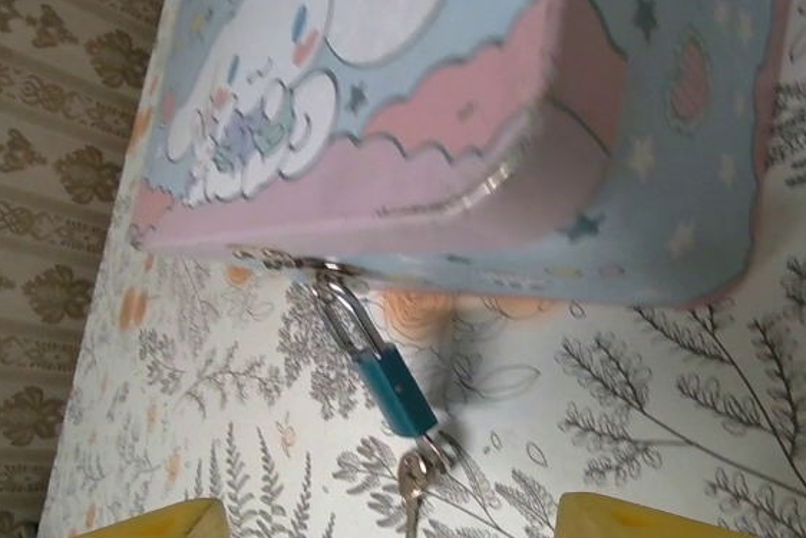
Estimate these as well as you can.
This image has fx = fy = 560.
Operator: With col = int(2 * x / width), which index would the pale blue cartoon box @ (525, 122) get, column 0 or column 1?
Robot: column 1
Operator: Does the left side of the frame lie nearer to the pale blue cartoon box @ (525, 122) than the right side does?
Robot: no
